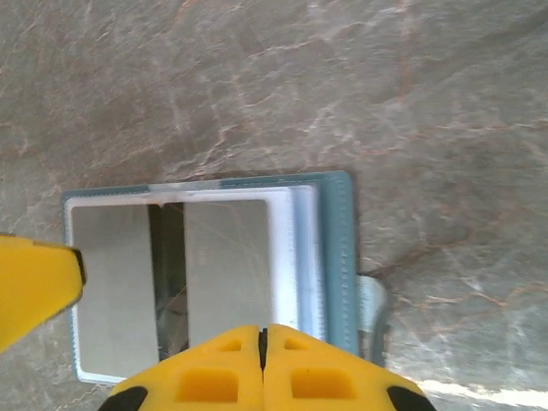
1. Compute the depth of the silvery card @ [227, 261] in camera coordinates.
Roughly 16.6 cm.
2. the depth at the spot at [472, 295]?
Roughly 13.7 cm.
3. Compared with the spot at [233, 245], is the spot at [189, 394] farther from the camera?
no
4. The silvery card @ [227, 261] and the spot at [185, 390]: distance?
Straight line: 9.8 cm.
5. In terms of depth, which comes first from the camera: the spot at [433, 156] or the spot at [185, 390]?
The spot at [185, 390] is closest.
